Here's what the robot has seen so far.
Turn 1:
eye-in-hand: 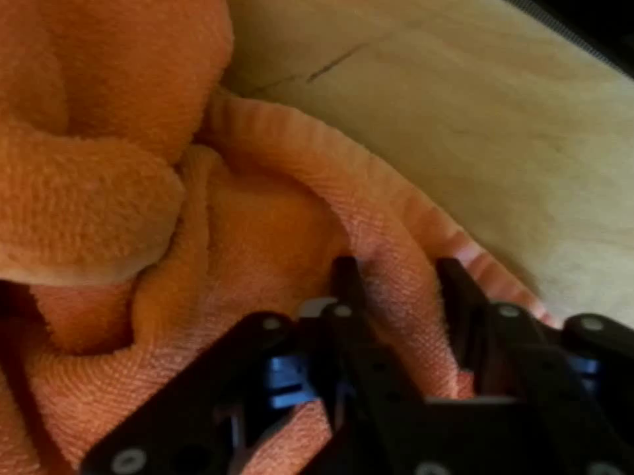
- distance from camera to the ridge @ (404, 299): 145 millimeters
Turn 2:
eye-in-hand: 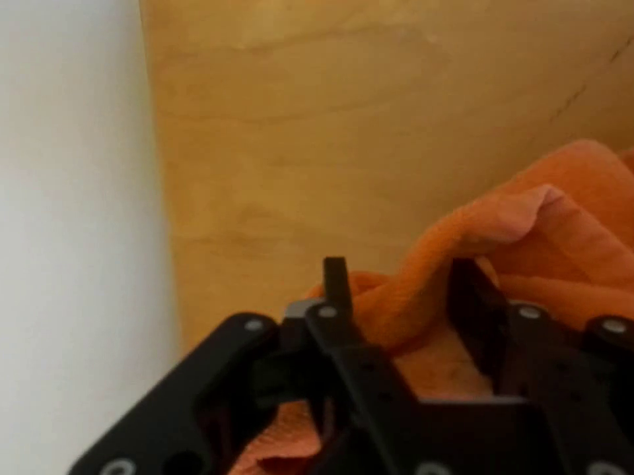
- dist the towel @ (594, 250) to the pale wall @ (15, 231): 368 millimeters
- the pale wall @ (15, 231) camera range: 353 millimeters
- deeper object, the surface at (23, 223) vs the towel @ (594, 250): the surface at (23, 223)
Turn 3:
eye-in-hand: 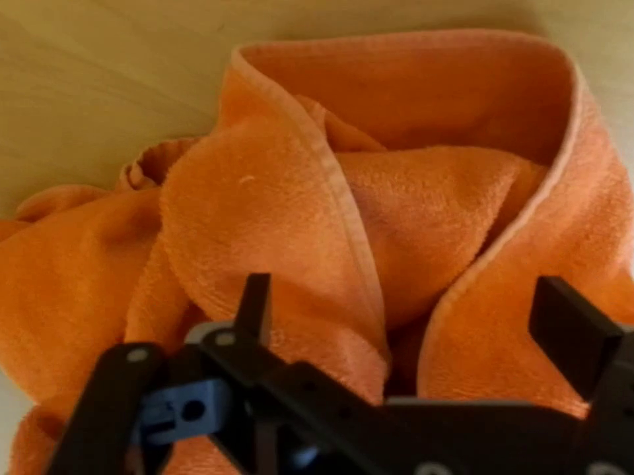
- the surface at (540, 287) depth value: 155 millimeters
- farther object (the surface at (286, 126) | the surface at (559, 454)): the surface at (286, 126)
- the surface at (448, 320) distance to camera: 190 millimeters
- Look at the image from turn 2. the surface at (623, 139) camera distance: 205 millimeters
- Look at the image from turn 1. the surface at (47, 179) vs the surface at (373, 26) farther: the surface at (373, 26)
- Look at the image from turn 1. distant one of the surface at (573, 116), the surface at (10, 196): the surface at (573, 116)
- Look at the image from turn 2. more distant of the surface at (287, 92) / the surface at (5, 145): the surface at (5, 145)
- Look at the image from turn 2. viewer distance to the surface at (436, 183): 252 millimeters
